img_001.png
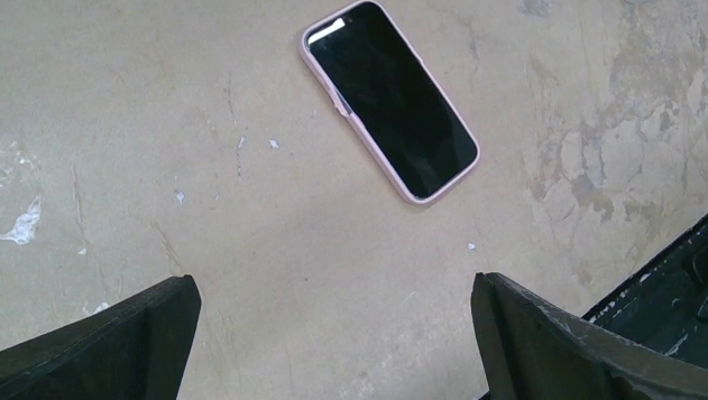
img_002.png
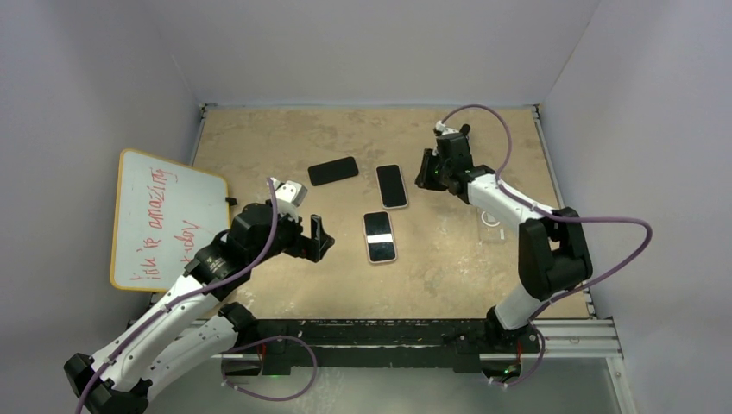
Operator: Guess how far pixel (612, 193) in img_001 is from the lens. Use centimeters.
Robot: 41.5 centimeters
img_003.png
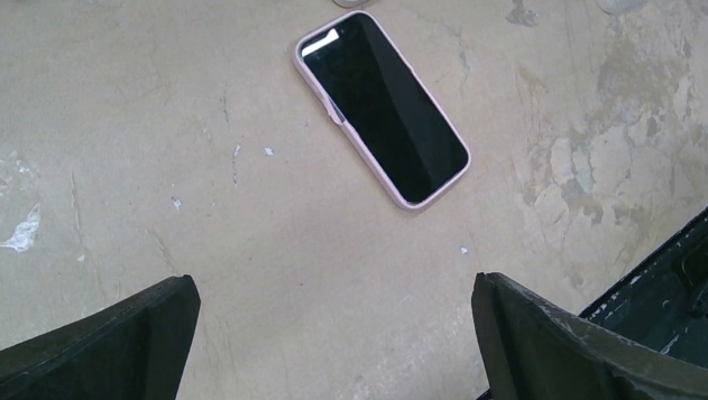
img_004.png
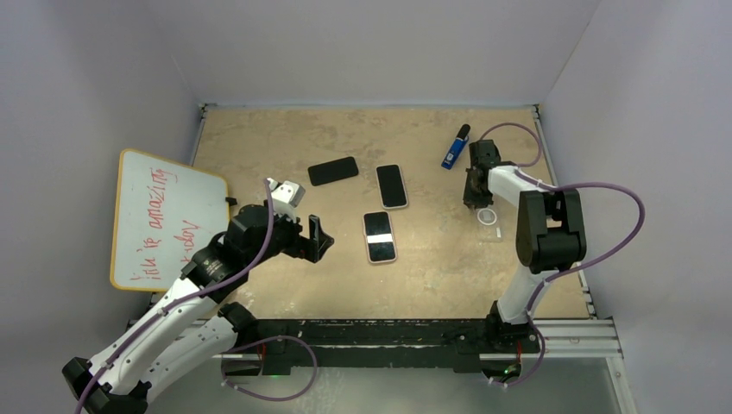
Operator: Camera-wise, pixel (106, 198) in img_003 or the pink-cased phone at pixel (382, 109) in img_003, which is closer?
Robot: Pixel (106, 198) in img_003
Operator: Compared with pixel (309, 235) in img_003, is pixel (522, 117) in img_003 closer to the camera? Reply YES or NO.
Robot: NO
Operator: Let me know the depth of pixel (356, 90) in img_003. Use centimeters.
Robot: 35.8 centimeters
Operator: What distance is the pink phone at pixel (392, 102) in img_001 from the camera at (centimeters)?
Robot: 35.3 centimeters
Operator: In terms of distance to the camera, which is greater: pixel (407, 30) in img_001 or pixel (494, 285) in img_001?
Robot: Pixel (407, 30) in img_001
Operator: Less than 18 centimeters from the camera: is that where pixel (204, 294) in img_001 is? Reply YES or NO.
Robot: NO
